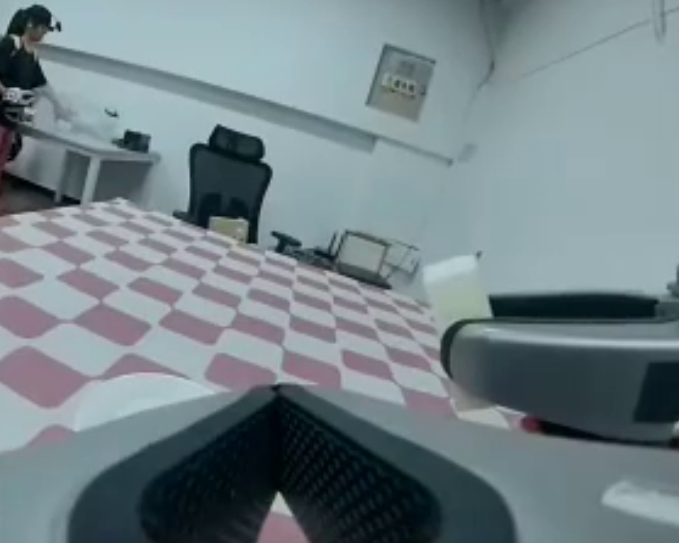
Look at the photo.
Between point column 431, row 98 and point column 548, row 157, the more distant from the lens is point column 431, row 98.
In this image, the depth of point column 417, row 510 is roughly 0.07 metres.
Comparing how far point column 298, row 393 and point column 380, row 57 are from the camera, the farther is point column 380, row 57.
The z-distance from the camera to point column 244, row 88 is 2.68 metres.
